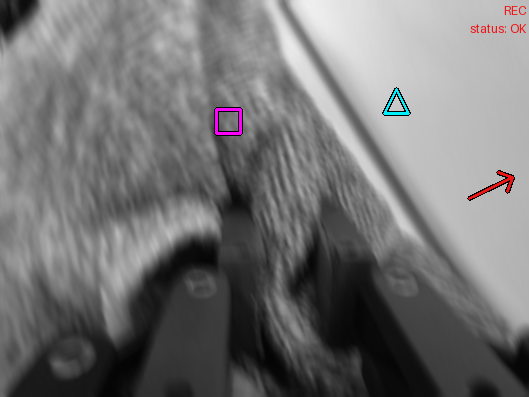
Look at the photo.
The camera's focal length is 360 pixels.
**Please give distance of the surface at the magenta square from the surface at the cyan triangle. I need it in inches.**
4.2

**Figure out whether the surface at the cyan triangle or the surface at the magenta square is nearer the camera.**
surface at the magenta square

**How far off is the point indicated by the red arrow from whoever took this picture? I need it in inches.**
6.3

